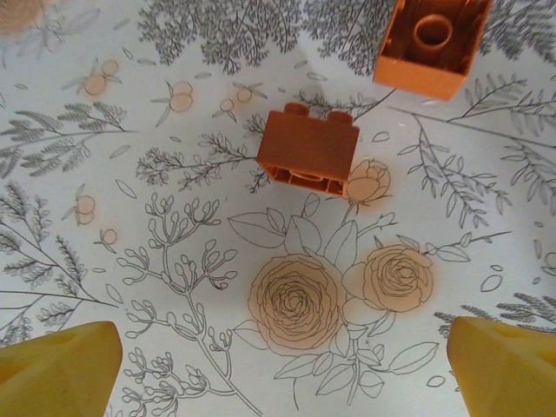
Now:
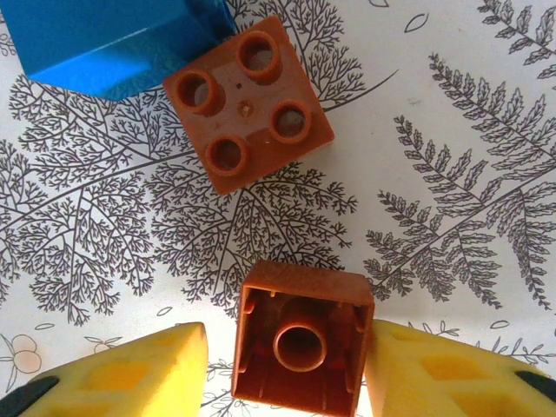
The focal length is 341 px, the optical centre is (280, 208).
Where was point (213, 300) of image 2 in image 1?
[340, 56]
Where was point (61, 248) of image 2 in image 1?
[233, 20]
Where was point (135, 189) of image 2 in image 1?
out of view
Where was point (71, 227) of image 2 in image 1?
[245, 6]
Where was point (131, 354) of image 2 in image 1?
on the gripper
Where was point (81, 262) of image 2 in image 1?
[246, 30]
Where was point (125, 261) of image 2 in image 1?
[279, 29]
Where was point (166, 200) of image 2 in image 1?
out of view
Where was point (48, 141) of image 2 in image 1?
out of view
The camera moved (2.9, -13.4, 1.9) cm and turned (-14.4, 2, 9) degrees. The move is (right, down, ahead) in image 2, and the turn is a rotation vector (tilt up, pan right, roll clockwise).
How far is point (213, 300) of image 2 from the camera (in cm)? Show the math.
In image 1: (340, 56)
Lens distortion: small
Corrected for the turn = (340, 56) rotated by (14.4, -2, -9) degrees = (301, -70)
Disparity in y = -70 - 300 = -370 px
Pixels from centre = -70 - 208 = -278 px
Depth = (focal length · move down - pixels from centre · move ahead) / disparity = (341 · (-13.4) - (-278) · 1.9) / (-370) = (-4569.4 - (-528.2)) / (-370) = -4041.2 / (-370) = 10.9 cm
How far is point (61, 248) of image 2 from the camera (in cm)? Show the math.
In image 1: (233, 20)
Lens distortion: small
Corrected for the turn = (233, 20) rotated by (14.4, -2, -9) degrees = (168, -101)
Disparity in y = -101 - 248 = -349 px
Pixels from centre = -101 - 208 = -309 px
Depth = (focal length · move down - pixels from centre · move ahead) / disparity = (341 · (-13.4) - (-309) · 1.9) / (-349) = (-4569.4 - (-587.1)) / (-349) = -3982.3 / (-349) = 11.4 cm
